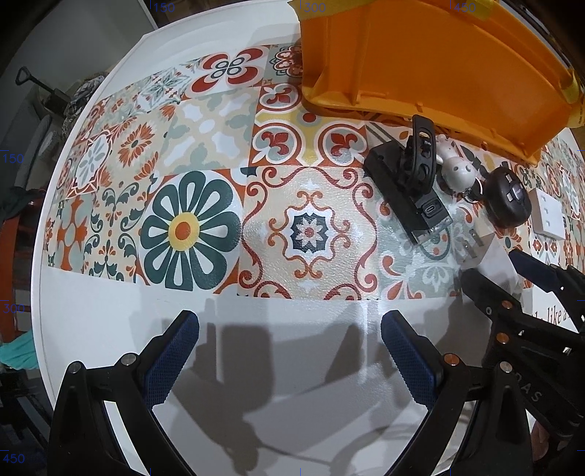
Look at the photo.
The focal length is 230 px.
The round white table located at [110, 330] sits 0.146m from the camera.
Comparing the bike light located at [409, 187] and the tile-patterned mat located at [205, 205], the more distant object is the tile-patterned mat.
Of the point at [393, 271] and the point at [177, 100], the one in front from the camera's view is the point at [393, 271].
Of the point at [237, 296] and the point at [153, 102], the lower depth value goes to the point at [237, 296].
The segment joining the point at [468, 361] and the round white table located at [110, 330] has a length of 0.303m.
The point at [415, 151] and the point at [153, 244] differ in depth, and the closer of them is the point at [415, 151].
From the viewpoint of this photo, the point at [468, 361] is 0.117m away.
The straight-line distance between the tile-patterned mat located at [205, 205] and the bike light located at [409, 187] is 0.139m.
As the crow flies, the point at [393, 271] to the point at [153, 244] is 0.178m.
